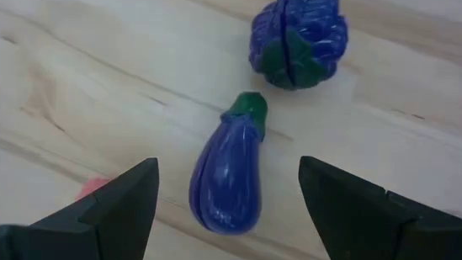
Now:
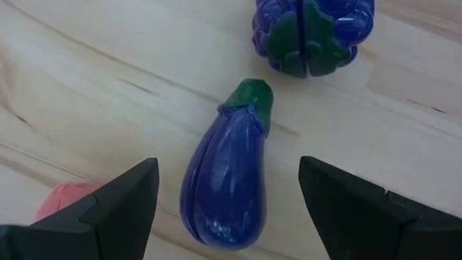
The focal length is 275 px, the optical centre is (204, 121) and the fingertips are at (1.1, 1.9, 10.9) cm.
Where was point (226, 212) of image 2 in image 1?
[227, 203]
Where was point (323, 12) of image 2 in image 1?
[303, 37]
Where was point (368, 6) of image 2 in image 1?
[342, 31]
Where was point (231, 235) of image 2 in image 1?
[231, 221]
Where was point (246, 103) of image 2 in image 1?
[243, 113]
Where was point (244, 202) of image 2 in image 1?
[242, 195]
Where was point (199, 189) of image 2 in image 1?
[204, 185]
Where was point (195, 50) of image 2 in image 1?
[202, 68]
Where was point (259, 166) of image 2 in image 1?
[254, 165]
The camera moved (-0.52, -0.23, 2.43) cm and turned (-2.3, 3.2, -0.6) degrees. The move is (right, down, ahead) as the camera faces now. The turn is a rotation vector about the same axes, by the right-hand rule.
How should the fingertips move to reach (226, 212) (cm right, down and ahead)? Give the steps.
Match in image 1: (227, 203)
Lens distortion: small
Corrected for the turn = (227, 203) rotated by (2.3, -3.2, 0.6) degrees = (211, 191)
Shift in y = 191 - 212 = -21 px
Pixels from centre = 191 - 121 = 70 px
Depth = (focal length * move down - pixels from centre * move ahead) / shift = (275 * (-0.23) - 70 * 2.43) / (-21) = (-63.25 - 170.1) / (-21) = -233.35 / (-21) = 11.1 cm
Right of the camera = (x - centre x) * depth / focal length = (226 - 204) * 11.1 / 275 = 0.9 cm
Down from the camera = (y - centre y) * depth / focal length = (212 - 121) * 11.1 / 275 = 3.7 cm
From the fingertips = (right, down, depth) - fingertips = (0.9, 3.7, 11.1) - (1.1, 1.9, 10.9) = (-0.2, 1.8, 0.2) cm
Would the fingertips close on that exact spot? maybe
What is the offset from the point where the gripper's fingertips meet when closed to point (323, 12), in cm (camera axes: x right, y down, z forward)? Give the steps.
Match in image 1: (303, 37)
Lens distortion: small
Corrected for the turn = (303, 37) rotated by (2.3, -3.2, 0.6) degrees = (288, 27)
Shift in x = 288 - 323 = -35 px
Pixels from centre = 288 - 204 = 84 px
Depth = (focal length * move right - pixels from centre * move ahead) / shift = (275 * (-0.52) - 84 * 2.43) / (-35) = (-143 - 204.12) / (-35) = -347.12 / (-35) = 9.9 cm
Right of the camera = (x - centre x) * depth / focal length = (323 - 204) * 9.9 / 275 = 4.3 cm
Down from the camera = (y - centre y) * depth / focal length = (12 - 121) * 9.9 / 275 = -3.9 cm
From the fingertips = (right, down, depth) - fingertips = (4.3, -3.9, 9.9) - (1.1, 1.9, 10.9) = (3.2, -5.8, -1.0) cm
Would the fingertips close on that exact spot? no
